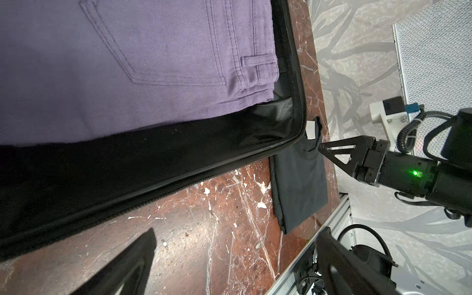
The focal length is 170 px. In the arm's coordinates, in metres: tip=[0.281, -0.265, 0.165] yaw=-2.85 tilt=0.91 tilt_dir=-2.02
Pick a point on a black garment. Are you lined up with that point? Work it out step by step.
Black garment: at (297, 165)
Where the gripper would land, going straight down: (154, 206)
Gap right in the image ~ 0.346 m
Gap up in the image ~ 0.058 m
Image right, in the arm's axes = (cos(yaw), sin(yaw)) = (cos(-2.85), sin(-2.85)) = (-0.958, -0.287)
Image up, in the arm's axes = (-sin(yaw), cos(yaw)) = (0.287, -0.958)
Move = gap right * image right + gap up * image up = 0.346 * (-0.958, -0.287) + 0.058 * (0.287, -0.958) = (-0.315, -0.155) m
Target = tip + move = (0.281, -0.265) + (-0.315, -0.155) = (-0.034, -0.420) m
Length of the move = sqrt((-0.315)**2 + (-0.155)**2) = 0.351 m
Lined up (within 0.02 m)? 0.351 >= 0.02, so no
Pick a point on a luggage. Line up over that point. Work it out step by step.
Luggage: at (74, 172)
Where the gripper would land, going straight down: (154, 206)
Gap right in the image ~ -0.075 m
Gap up in the image ~ 0.038 m
Image right, in the arm's axes = (cos(yaw), sin(yaw)) = (cos(-2.85), sin(-2.85)) = (-0.958, -0.287)
Image up, in the arm's axes = (-sin(yaw), cos(yaw)) = (0.287, -0.958)
Move = gap right * image right + gap up * image up = -0.075 * (-0.958, -0.287) + 0.038 * (0.287, -0.958) = (0.083, -0.015) m
Target = tip + move = (0.281, -0.265) + (0.083, -0.015) = (0.364, -0.280) m
Length of the move = sqrt(0.083**2 + (-0.015)**2) = 0.084 m
Lined up already (within 0.02 m)? 0.084 >= 0.02, so no
